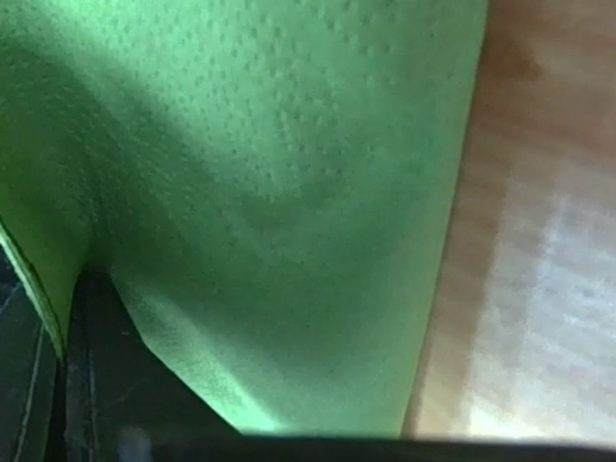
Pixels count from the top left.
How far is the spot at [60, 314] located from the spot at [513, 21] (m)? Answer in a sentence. My estimate is 0.066m.
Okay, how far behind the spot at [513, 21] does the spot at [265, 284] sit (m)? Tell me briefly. by 0.044m
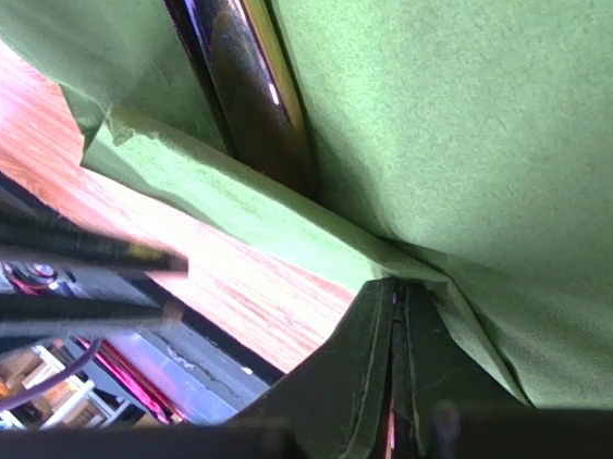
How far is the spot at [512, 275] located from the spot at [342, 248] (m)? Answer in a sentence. My estimate is 0.038m.
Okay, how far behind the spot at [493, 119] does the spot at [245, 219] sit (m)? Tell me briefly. by 0.076m
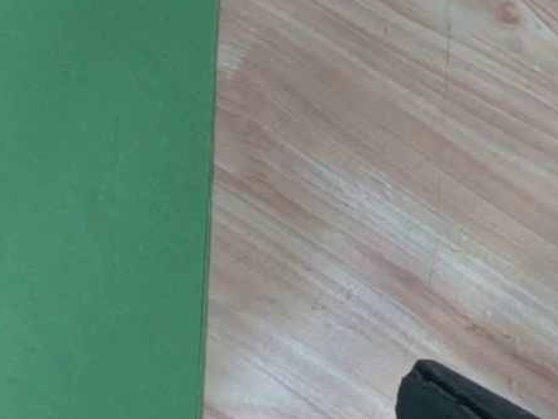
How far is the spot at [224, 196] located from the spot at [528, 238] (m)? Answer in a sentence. My estimate is 0.127m.
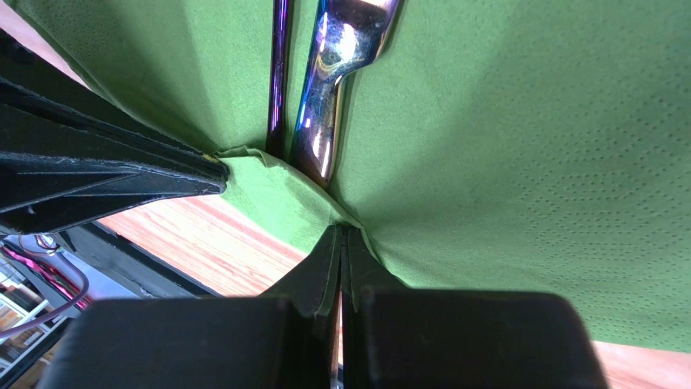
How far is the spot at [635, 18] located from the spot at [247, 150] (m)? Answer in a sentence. My estimate is 0.122m.
